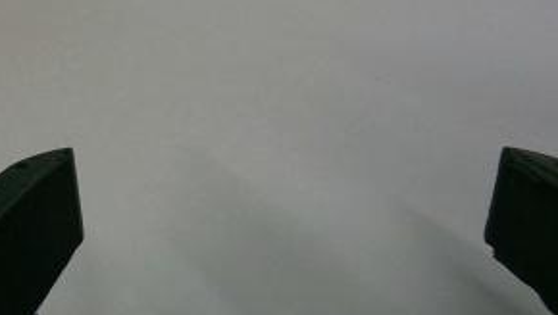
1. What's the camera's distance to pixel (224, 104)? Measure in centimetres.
15.2 centimetres.
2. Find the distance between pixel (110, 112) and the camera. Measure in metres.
0.156 metres.
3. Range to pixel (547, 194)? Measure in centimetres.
7.8 centimetres.
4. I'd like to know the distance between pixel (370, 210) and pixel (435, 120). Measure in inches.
1.6 inches.
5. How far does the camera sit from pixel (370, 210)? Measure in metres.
0.126 metres.
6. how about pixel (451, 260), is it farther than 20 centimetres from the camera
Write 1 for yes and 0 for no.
0
